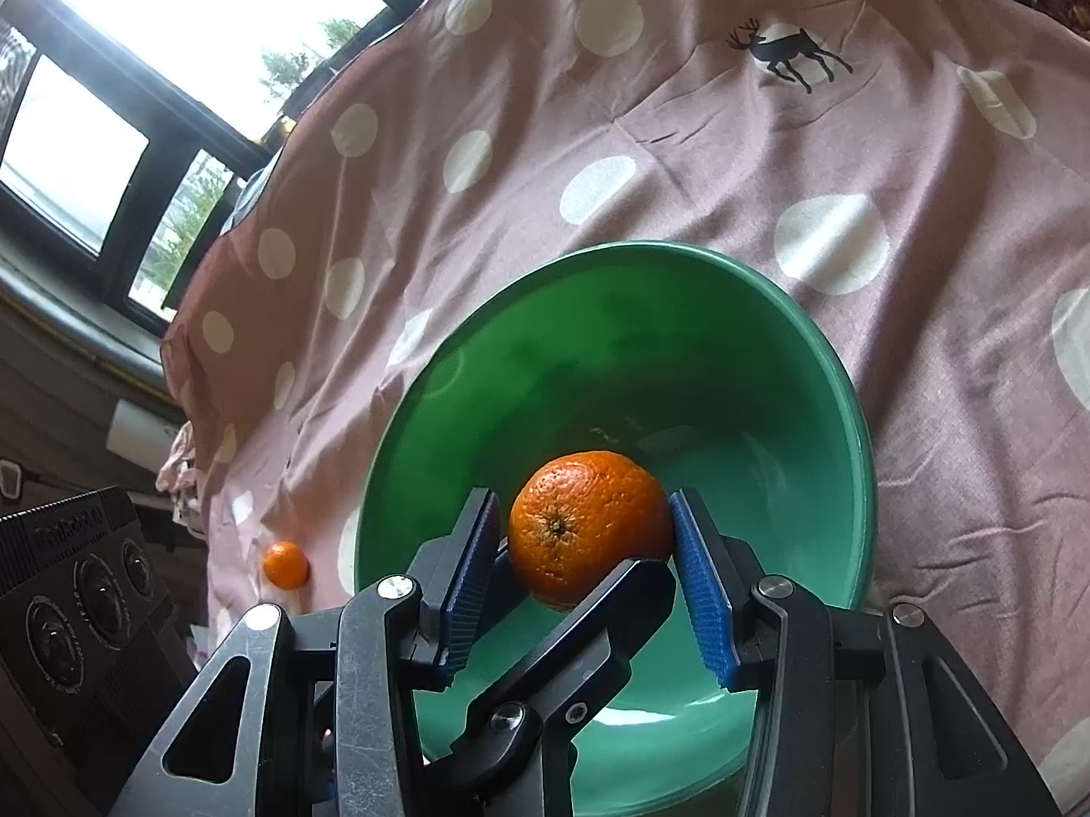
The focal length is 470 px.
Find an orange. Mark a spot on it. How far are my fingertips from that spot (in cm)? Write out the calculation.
Where the fingertips would meet: pixel (588, 509), depth ≈ 12.9 cm
Orange: pixel (587, 524), depth ≈ 10.3 cm
Ahead = object depth - fingertip depth = 10.3 - 12.9 = -2.6 cm
Right of the fingertips ≈ -0.1 cm
Down from the fingertips ≈ -0.4 cm
Total distance = √(ahead² + right² + down²) = √((-2.6)² + (-0.1)² + (-0.4)²) = 2.6 cm
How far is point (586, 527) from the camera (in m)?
0.102
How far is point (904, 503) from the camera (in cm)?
14.3
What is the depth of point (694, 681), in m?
0.153
